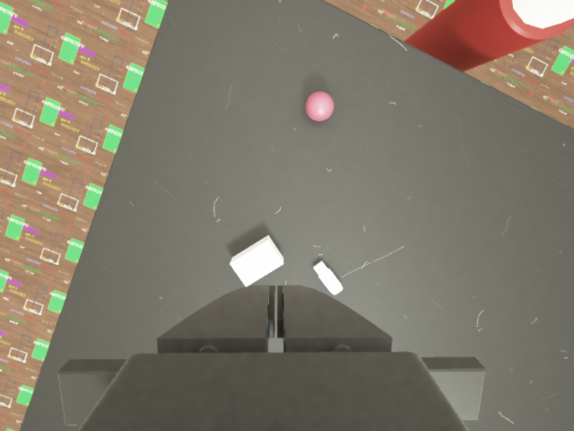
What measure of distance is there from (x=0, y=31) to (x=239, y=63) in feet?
3.997

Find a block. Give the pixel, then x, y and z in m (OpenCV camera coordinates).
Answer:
(256,260), at (-0.032, 0.049, 0.368)

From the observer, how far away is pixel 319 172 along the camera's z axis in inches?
14.71

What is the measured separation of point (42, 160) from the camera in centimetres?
117.6

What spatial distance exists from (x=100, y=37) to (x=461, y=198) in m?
1.208

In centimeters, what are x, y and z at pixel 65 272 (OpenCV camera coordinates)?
(-81.1, 20.9, 125.9)

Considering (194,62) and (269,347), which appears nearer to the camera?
(194,62)

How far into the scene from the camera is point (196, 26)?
34.0cm

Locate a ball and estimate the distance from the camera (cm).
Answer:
[319,106], 33.3 cm

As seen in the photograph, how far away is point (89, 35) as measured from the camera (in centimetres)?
110.3

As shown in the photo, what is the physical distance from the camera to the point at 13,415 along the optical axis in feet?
4.494

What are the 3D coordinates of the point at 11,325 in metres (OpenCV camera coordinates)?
(-1.039, 0.414, 1.293)

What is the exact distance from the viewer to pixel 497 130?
371mm

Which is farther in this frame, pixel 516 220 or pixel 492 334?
pixel 492 334

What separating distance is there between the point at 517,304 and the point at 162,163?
1.455 ft

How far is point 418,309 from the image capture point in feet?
1.346

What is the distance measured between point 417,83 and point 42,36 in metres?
1.258

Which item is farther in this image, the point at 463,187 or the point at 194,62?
the point at 463,187

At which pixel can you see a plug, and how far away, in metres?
(327, 277), 0.389 metres

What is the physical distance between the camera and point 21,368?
1330 mm
